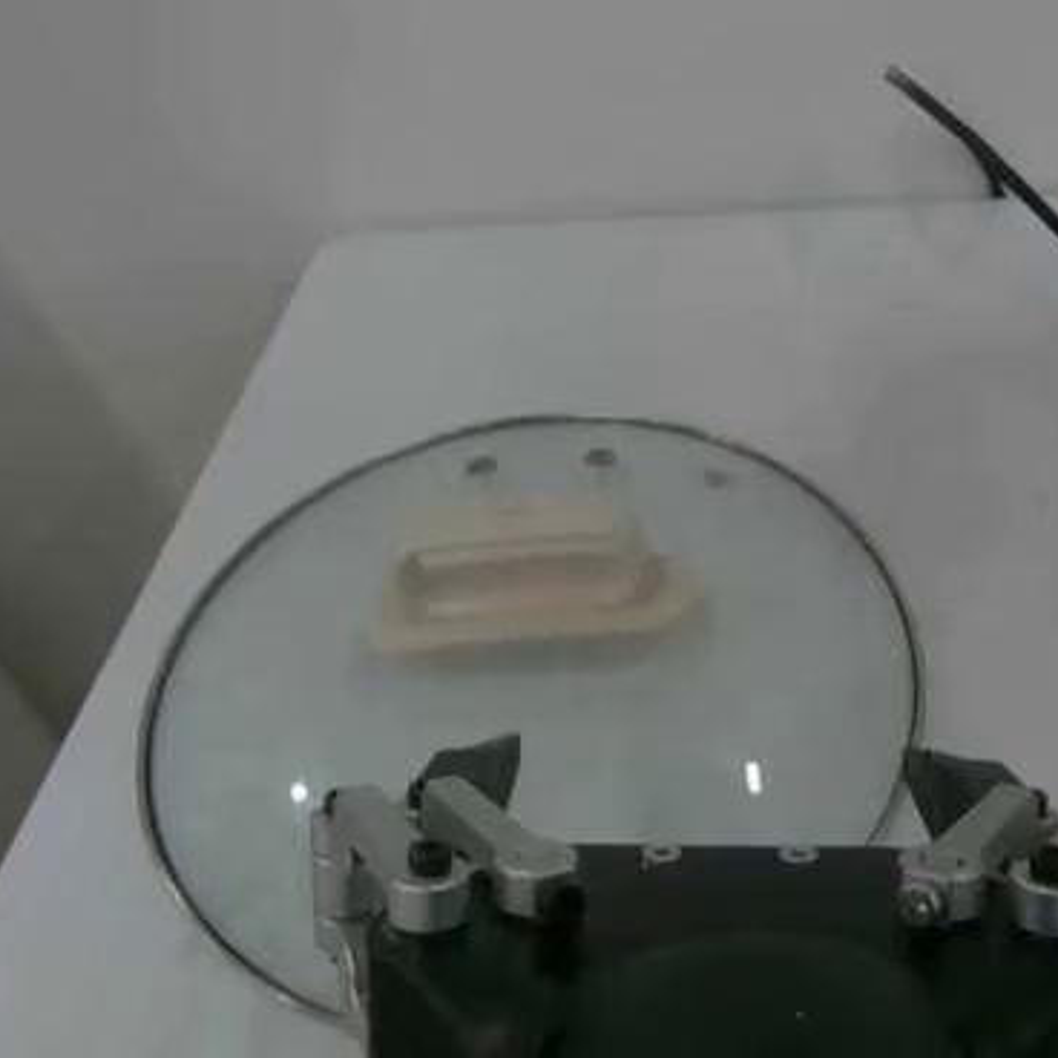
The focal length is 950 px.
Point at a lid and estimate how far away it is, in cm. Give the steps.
Location: (585, 585)
Edge pixels: (142, 801), (882, 566)
Size in the image = sqrt((882 - 142)^2 + (801 - 566)^2) = 776 px
Physical size: about 28.4 cm
Distance from the camera = focal length * physical size / size in the image = 950 * 28.4 / 776 = 34.8 cm
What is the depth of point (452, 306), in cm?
55.6
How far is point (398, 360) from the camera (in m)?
0.514
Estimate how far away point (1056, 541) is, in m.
0.399
